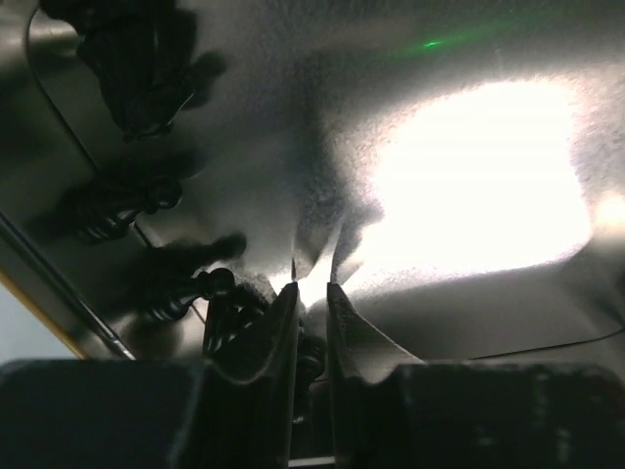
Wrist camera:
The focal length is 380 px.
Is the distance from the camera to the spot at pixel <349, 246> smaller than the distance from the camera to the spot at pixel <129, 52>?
No
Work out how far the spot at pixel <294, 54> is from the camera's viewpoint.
Approx. 4.3 in
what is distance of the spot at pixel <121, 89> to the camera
Approx. 3.8 in
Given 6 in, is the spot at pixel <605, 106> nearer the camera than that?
Yes
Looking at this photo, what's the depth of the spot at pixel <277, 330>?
Approx. 3.8 in
